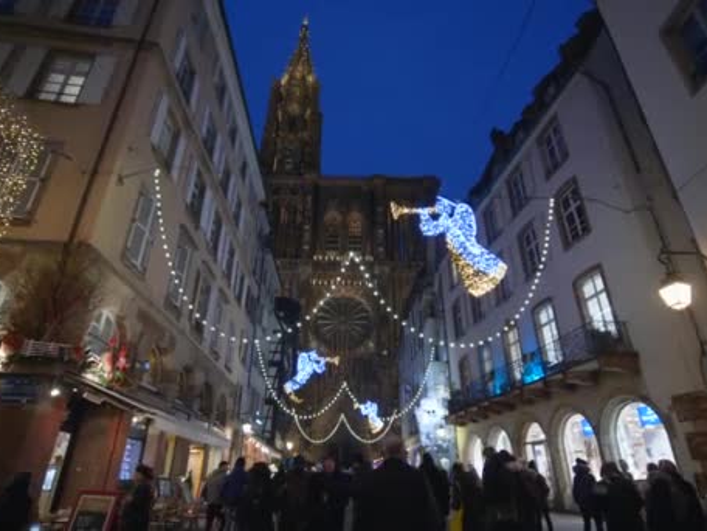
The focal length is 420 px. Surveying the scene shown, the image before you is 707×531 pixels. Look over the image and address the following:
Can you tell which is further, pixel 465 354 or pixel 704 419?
pixel 465 354

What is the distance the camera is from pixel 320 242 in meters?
47.2

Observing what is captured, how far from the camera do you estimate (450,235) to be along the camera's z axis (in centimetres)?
950

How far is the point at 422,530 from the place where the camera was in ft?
10.3

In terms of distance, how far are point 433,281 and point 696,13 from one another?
18.7 meters

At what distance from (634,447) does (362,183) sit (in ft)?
143

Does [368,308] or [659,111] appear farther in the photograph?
[368,308]

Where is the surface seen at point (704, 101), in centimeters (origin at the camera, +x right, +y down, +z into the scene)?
(576, -268, 653)

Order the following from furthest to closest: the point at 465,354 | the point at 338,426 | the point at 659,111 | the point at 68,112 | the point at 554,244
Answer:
the point at 338,426
the point at 465,354
the point at 554,244
the point at 68,112
the point at 659,111

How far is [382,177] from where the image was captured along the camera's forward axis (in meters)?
49.5

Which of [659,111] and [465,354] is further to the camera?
[465,354]

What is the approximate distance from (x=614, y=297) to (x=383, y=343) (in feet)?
111

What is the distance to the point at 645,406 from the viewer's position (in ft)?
31.3

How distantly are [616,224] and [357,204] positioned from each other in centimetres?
4046

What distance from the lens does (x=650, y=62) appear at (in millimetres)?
7712

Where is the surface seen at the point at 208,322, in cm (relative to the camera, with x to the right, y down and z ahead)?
(-508, 199, 1496)

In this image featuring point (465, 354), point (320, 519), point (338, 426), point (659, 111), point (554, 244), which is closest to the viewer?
point (320, 519)

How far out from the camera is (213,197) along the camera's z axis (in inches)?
600

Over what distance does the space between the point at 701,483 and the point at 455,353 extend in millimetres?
13120

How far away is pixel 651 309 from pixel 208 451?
15.3 m

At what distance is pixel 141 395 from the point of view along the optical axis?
31.2 feet

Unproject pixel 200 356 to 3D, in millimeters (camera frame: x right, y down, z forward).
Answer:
(-5017, 2997, 14046)

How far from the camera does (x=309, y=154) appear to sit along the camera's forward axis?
55.1 m
